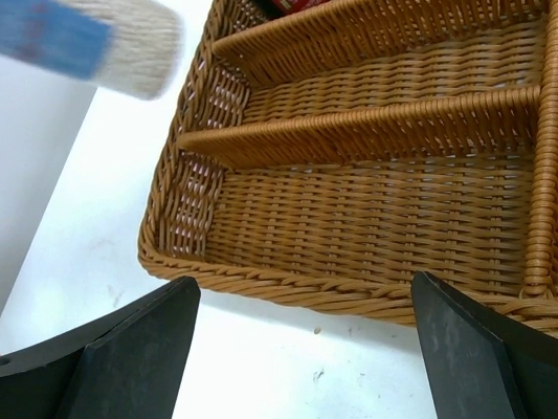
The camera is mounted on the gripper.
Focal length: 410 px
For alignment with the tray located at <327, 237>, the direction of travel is right.
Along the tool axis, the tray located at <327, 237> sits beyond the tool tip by 9 centimeters.
